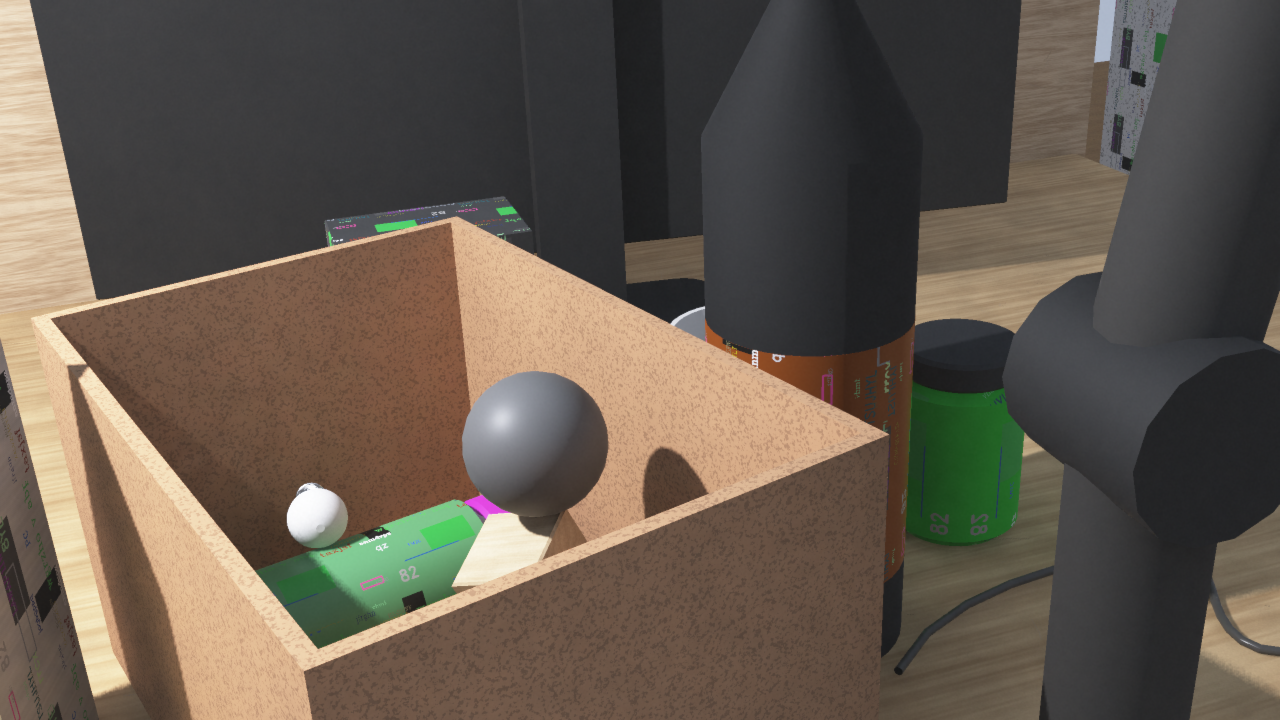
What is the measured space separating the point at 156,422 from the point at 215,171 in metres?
0.279

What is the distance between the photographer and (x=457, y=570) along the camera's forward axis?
1.940 ft

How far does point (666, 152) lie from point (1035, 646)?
420mm

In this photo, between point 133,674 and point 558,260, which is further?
point 558,260

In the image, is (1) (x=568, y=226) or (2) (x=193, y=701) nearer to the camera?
(2) (x=193, y=701)

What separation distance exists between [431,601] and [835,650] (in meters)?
0.203

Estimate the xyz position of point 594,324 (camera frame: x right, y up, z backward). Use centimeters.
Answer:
(-1.9, 1.5, -56.4)

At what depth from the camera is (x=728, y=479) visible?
510 millimetres

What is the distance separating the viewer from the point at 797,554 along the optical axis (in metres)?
0.428

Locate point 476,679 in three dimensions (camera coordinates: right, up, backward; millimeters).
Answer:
(-45, -87, -367)

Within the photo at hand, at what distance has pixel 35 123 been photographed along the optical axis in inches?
39.20

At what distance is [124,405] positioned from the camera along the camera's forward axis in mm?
590

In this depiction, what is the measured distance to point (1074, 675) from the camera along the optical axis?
1.372 ft

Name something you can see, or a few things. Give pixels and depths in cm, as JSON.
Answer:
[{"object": "monitor", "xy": [454, 119], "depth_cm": 85.1}, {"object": "ball", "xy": [535, 444], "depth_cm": 48.4}]

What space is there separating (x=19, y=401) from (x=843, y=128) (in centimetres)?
63.6

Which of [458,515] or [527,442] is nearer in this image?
[527,442]

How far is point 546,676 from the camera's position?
0.382m

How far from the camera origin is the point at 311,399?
0.642 metres
